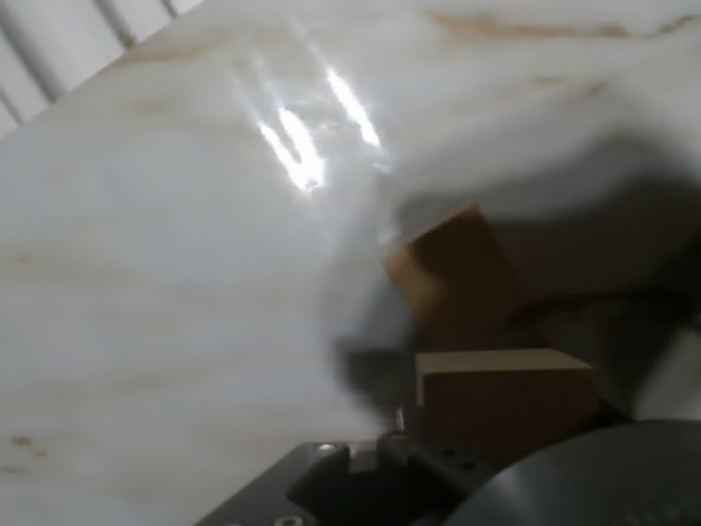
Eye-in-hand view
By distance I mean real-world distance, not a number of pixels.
Euclidean distance the spot at (x=466, y=189) to the spot at (x=673, y=272) - 11.5cm
the spot at (x=378, y=316) range from camera - 33.8cm
the spot at (x=675, y=269) depth from viewpoint - 32.8cm
